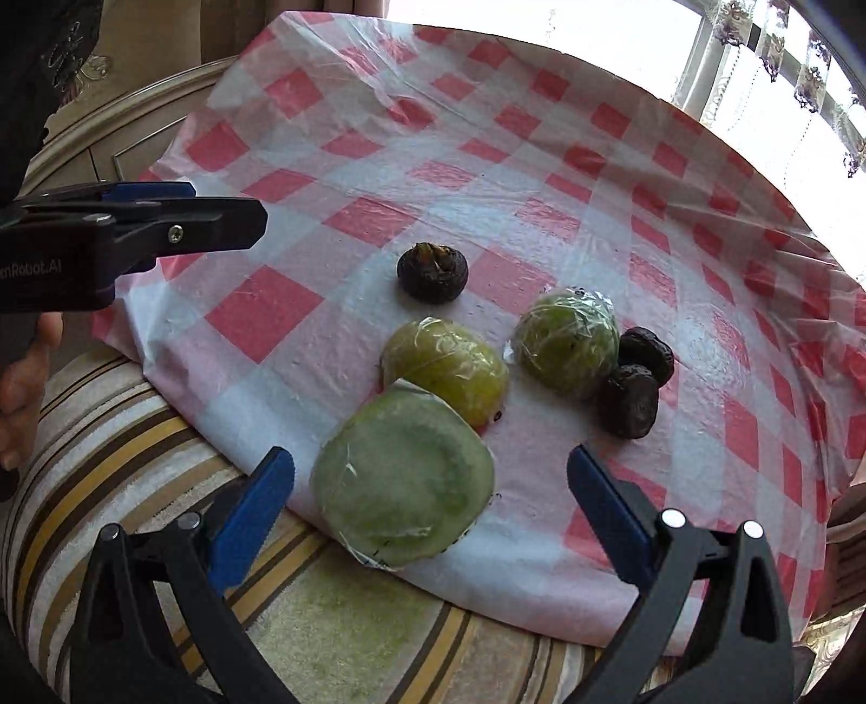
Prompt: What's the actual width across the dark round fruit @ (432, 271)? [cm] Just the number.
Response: 4.2

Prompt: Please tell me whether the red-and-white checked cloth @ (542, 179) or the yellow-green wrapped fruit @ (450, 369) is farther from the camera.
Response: red-and-white checked cloth

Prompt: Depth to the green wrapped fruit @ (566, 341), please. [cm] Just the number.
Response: 15.4

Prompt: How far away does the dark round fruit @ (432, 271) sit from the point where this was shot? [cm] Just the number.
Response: 18.2

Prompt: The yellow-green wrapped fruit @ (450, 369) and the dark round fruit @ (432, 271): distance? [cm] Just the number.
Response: 6.9

